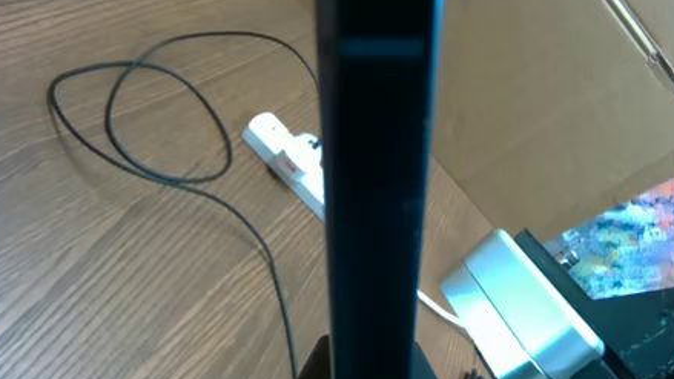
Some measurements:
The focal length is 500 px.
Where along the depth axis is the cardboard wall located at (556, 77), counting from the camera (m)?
0.857
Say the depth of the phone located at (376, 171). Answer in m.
0.049
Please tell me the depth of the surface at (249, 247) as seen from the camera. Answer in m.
0.605
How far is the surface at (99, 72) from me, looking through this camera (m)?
0.595
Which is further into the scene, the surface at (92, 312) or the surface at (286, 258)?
surface at (286, 258)
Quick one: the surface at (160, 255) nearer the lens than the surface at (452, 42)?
Yes.
